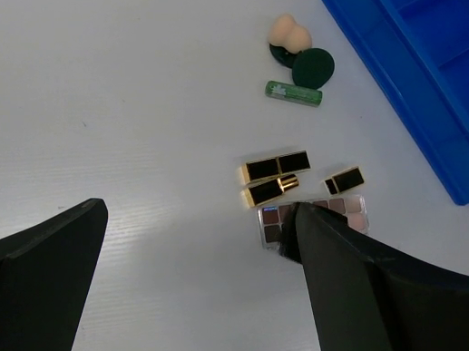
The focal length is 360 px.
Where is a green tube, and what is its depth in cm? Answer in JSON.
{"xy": [294, 92], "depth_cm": 43.0}
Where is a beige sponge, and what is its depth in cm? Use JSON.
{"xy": [290, 34], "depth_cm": 42.1}
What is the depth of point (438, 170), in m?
0.45
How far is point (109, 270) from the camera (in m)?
0.38
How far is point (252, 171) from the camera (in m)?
0.40
